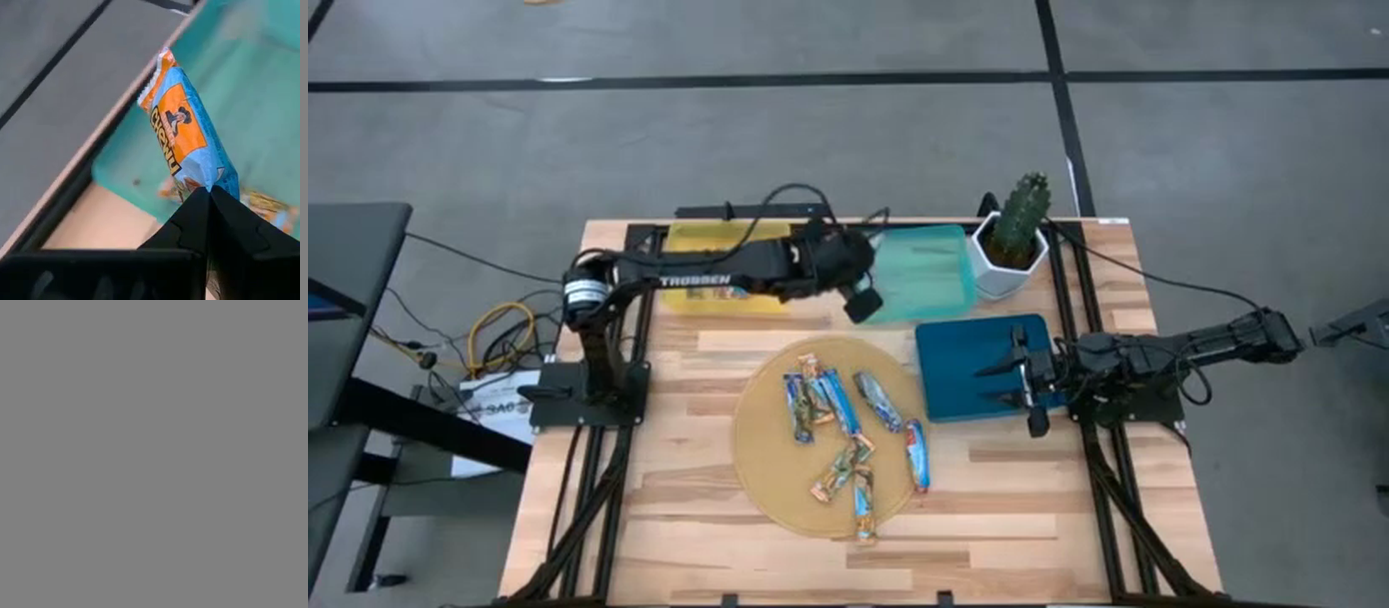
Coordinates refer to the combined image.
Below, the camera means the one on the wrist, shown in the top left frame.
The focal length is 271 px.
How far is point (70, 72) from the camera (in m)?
1.691
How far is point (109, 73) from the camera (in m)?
1.596
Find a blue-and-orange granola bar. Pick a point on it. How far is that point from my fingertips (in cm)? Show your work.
Where the fingertips would meet: at (210, 200), depth ≈ 11.0 cm
Blue-and-orange granola bar: at (185, 125), depth ≈ 11.6 cm
Forward = object depth - fingertip depth = 11.6 - 11.0 = 0.6 cm
Right of the fingertips ≈ -1.0 cm
Down from the fingertips ≈ -3.1 cm
Distance = √(forward² + right² + down²) = √(0.6² + (-1.0)² + (-3.1)²) = 3.3 cm
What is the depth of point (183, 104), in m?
0.117
